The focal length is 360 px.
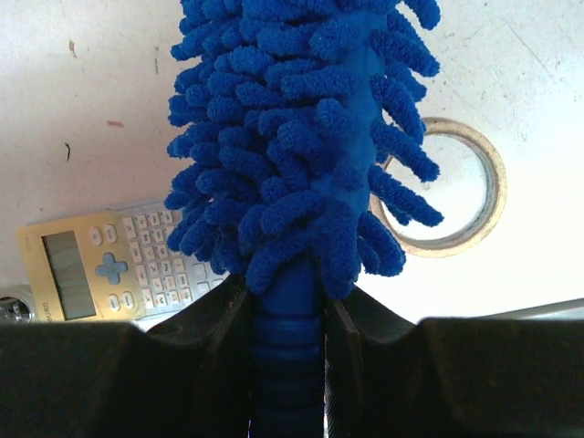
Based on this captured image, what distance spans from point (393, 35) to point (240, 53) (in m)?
0.047

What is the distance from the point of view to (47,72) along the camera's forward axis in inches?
9.33

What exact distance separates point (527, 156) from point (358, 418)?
0.812ft

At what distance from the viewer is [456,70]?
23.8cm

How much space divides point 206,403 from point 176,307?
0.637 ft

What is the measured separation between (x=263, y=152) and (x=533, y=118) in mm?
223

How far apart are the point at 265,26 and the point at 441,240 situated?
0.197m

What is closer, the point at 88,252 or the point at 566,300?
the point at 88,252

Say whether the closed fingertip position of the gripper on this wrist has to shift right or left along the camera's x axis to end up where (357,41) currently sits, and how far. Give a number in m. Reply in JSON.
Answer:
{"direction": "right", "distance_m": 0.021}

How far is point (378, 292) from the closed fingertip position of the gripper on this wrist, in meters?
0.129

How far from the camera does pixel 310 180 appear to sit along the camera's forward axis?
0.347 feet

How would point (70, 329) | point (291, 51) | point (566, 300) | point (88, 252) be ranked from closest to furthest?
1. point (70, 329)
2. point (291, 51)
3. point (88, 252)
4. point (566, 300)

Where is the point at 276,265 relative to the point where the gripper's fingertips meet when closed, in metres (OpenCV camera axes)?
(-0.003, -0.005, -0.046)

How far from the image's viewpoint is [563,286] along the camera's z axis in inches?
10.11

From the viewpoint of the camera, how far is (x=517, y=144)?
0.802ft

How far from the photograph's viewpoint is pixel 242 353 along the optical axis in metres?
0.094

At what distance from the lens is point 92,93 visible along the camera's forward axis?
0.239m

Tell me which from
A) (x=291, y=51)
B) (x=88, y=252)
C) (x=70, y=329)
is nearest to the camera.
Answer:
(x=70, y=329)

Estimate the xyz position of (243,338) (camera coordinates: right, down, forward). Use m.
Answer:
(-0.013, 0.032, 0.095)

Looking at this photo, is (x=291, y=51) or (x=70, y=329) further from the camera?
(x=291, y=51)

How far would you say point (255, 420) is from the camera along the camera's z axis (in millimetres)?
106

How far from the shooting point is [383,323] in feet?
0.259

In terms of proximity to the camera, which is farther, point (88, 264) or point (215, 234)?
point (88, 264)

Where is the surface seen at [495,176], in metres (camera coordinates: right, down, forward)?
(0.138, -0.029, 0.242)

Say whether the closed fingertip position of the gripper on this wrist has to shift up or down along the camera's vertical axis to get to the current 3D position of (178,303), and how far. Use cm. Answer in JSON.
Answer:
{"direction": "down", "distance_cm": 3.9}

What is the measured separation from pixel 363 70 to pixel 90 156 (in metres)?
0.210

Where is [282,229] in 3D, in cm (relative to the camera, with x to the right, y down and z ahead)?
(-0.3, 0.3, 10.0)
